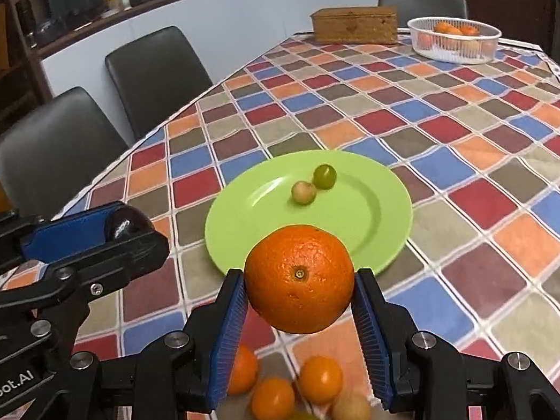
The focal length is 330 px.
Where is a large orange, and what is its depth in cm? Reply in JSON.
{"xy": [299, 277], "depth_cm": 10.7}
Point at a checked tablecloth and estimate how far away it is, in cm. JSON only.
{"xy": [535, 194], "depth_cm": 33.5}
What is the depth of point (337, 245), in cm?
11.8
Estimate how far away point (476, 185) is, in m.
0.37
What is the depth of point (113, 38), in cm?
94.4
